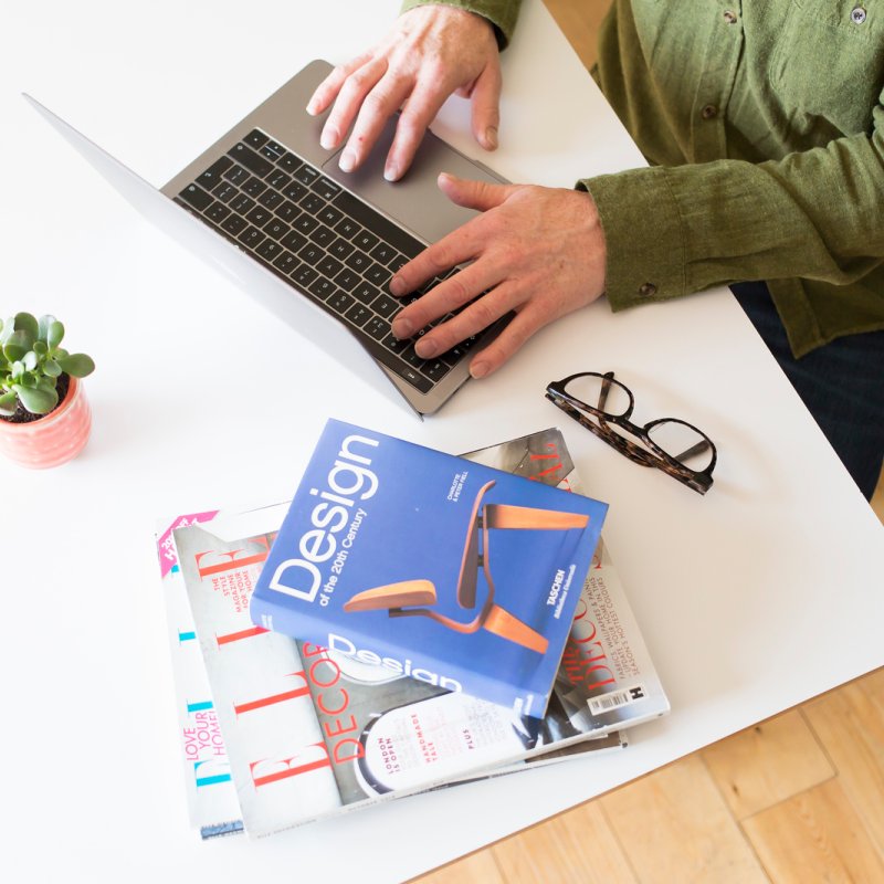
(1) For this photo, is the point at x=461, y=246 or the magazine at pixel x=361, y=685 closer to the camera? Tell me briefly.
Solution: The magazine at pixel x=361, y=685 is nearer.
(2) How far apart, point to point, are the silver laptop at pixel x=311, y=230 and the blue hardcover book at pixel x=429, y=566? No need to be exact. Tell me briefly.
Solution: That's roughly 29 centimetres.
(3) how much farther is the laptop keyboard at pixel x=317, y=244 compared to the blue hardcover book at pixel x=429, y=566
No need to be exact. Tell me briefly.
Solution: I'd say 15 centimetres.
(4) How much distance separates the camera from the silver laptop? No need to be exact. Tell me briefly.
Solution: Roughly 101 centimetres from the viewpoint.
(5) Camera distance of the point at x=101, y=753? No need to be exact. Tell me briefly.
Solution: I'd estimate 86 centimetres.
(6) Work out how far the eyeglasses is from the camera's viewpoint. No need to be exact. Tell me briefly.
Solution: Looks like 95 centimetres.
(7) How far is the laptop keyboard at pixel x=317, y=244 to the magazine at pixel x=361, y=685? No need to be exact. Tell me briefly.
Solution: Around 32 centimetres.
